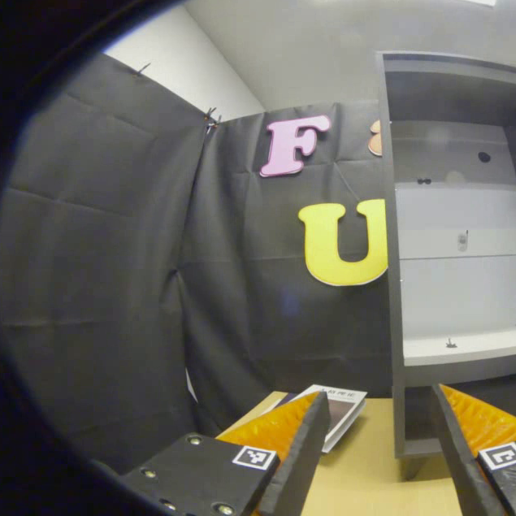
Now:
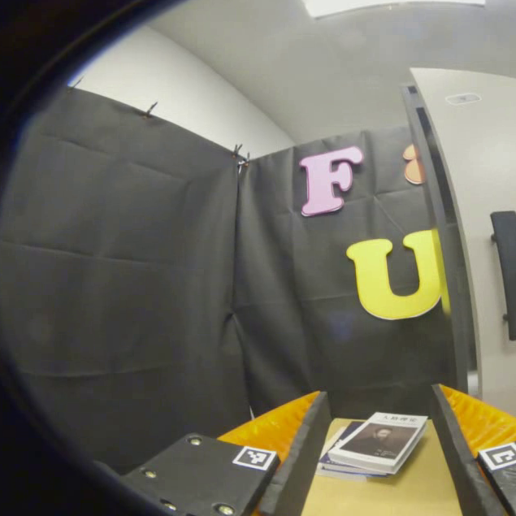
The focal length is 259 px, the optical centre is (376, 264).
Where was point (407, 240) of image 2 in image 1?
[361, 206]
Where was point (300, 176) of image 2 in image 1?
[265, 139]
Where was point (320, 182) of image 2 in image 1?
[283, 146]
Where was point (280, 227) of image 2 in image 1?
[237, 186]
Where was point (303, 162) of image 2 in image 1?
[271, 126]
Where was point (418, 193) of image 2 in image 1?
[378, 164]
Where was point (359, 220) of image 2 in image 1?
[316, 184]
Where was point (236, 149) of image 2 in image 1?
[210, 111]
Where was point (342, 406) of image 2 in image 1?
[280, 378]
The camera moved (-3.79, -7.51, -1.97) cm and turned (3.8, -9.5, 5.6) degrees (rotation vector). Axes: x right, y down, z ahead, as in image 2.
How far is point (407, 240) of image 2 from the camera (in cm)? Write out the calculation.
Match in image 1: (361, 206)
Lens distortion: too large to triangulate
Depth by eye: about 95.5 cm
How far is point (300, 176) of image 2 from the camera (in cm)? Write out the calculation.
Match in image 1: (265, 139)
Lens distortion: too large to triangulate
Depth by eye: about 114.2 cm
